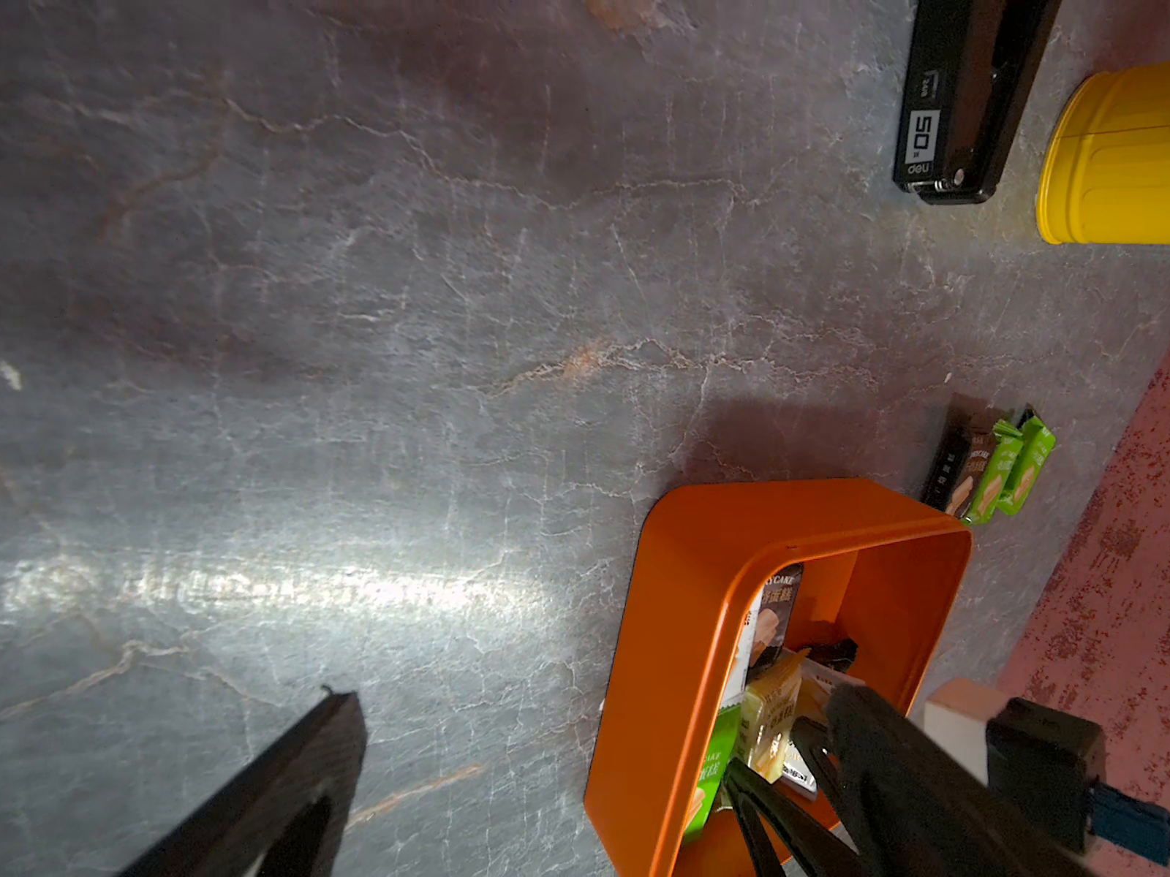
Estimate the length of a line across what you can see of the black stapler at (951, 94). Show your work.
True size ≈ 5.0 cm
Edge pixels: (905, 88), (1024, 106)
Size in pixels = √((1024 − 905)² + (106 − 88)²) = 120 px
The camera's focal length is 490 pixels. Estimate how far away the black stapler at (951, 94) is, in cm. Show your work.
Distance = focal length × true size ÷ size in pixels = 490 × 5.0 ÷ 120 = 20.4 cm
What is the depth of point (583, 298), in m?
0.171
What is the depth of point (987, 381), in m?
0.352
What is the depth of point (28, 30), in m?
0.094
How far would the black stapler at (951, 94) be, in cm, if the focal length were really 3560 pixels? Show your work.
Distance = focal length × true size ÷ size in pixels = 3560 × 5.0 ÷ 120 = 148.3 cm
